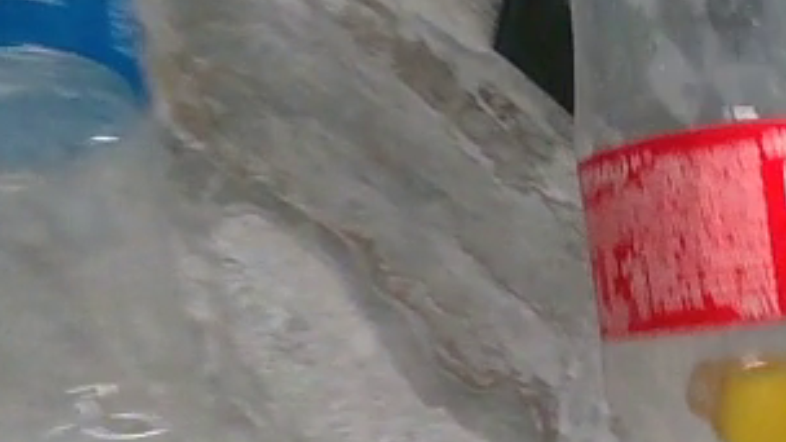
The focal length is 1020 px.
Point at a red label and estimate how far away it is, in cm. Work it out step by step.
Location: (717, 228)
Edges: (703, 131), (728, 323)
Span in pixels = sqrt((728 - 703)**2 + (323 - 131)**2) = 194 px
Real span ~ 4.2 cm
Distance from the camera = focal length * real span / span in pixels = 1020 * 4.2 / 194 = 22.1 cm
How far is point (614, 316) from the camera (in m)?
0.236
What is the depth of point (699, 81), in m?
0.227
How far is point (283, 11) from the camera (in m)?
0.363
